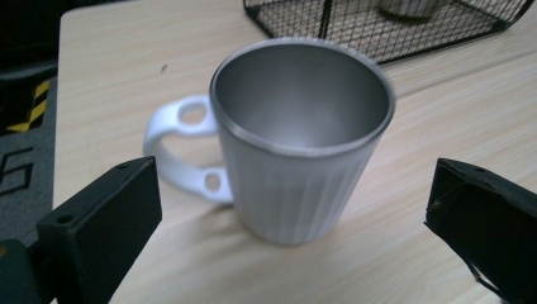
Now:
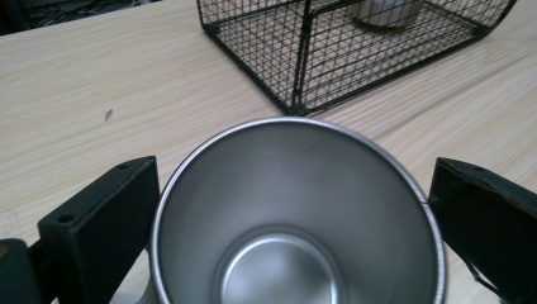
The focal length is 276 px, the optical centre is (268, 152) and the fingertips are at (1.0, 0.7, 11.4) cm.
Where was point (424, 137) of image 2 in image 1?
[427, 105]
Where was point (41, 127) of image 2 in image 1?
[112, 73]
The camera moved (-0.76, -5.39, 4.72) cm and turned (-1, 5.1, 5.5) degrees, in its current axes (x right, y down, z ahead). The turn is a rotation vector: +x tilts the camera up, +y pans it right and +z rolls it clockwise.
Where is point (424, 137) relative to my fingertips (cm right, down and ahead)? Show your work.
Match in image 1: (427, 105)
Lens distortion: small
With the camera's turn undone = (427, 105) rotated by (1, -5.1, -5.5) degrees = (391, 89)
Disparity in y = 89 - 137 = -48 px
Pixels from centre = 89 - 152 = -63 px
Depth = (focal length * move down - pixels from centre * move ahead) / disparity = (276 * (-5.39) - (-63) * 4.72) / (-48) = (-1487.64 - (-297.36)) / (-48) = -1190.28 / (-48) = 24.8 cm
Right of the camera ≈ 14.2 cm
Down from the camera ≈ -1.4 cm
Offset = (right, down, depth) - fingertips = (14.2, -1.4, 24.8) - (1.0, 0.7, 11.4) = (13.2, -2.1, 13.4) cm
Would the fingertips close on that exact spot? no
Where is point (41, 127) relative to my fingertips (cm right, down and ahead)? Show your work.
Match in image 1: (112, 73)
Lens distortion: small
With the camera's turn undone = (112, 73) rotated by (1, -5.1, -5.5) degrees = (69, 81)
Disparity in y = 81 - 127 = -46 px
Pixels from centre = 81 - 152 = -71 px
Depth = (focal length * move down - pixels from centre * move ahead) / disparity = (276 * (-5.39) - (-71) * 4.72) / (-46) = (-1487.64 - (-335.12)) / (-46) = -1152.52 / (-46) = 25.1 cm
Right of the camera ≈ -20.9 cm
Down from the camera ≈ -2.3 cm
Offset = (right, down, depth) - fingertips = (-20.9, -2.3, 25.1) - (1.0, 0.7, 11.4) = (-21.9, -3.0, 13.7) cm
Would the fingertips close on that exact spot? no
